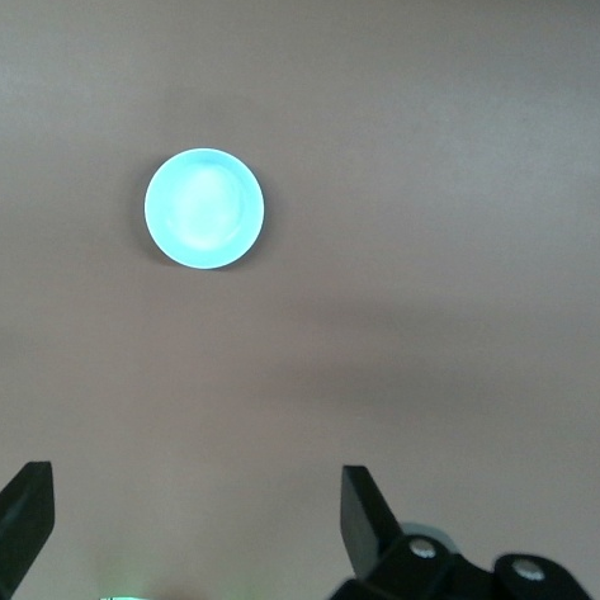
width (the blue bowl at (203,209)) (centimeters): 12.1
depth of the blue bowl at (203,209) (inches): 21.1
